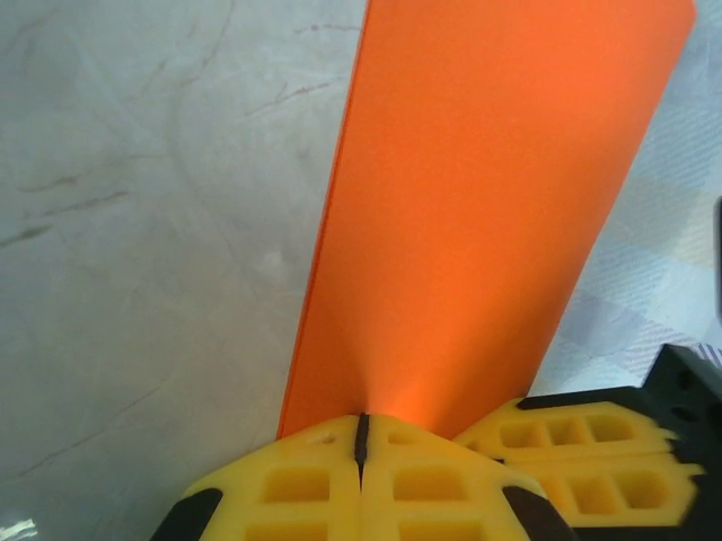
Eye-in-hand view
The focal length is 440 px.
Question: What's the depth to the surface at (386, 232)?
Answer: about 6.9 cm

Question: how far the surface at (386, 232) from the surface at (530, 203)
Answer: about 4.4 cm

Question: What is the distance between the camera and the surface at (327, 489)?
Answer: about 7.0 cm

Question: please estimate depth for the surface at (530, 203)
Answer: about 9.5 cm

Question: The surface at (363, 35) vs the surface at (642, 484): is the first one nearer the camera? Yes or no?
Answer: yes

